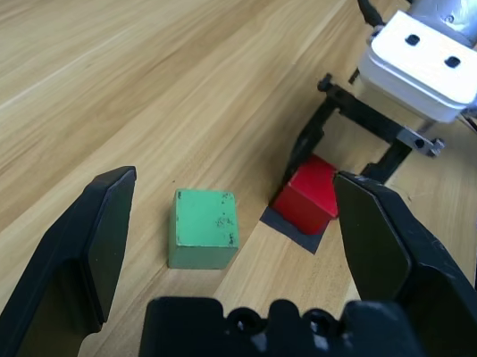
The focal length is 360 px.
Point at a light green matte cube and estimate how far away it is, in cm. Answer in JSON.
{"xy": [205, 235], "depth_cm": 21.6}
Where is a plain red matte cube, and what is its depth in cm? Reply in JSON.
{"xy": [305, 203], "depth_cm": 25.5}
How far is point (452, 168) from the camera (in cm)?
35.5
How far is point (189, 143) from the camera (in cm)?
30.8
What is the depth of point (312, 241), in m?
0.274
